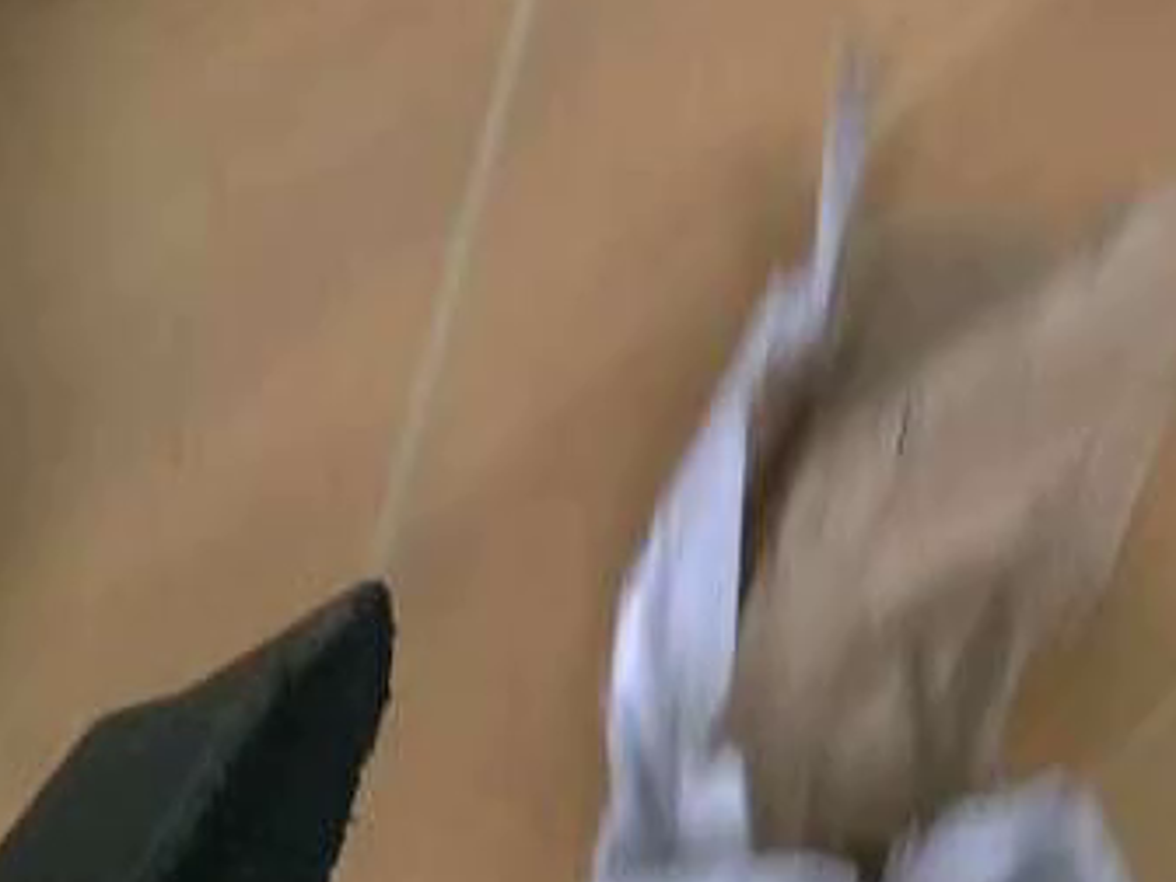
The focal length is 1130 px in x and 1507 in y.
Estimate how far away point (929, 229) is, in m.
0.319
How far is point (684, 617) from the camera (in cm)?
23.8
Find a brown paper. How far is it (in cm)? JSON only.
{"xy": [950, 470], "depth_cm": 25.4}
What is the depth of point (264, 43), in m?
0.379
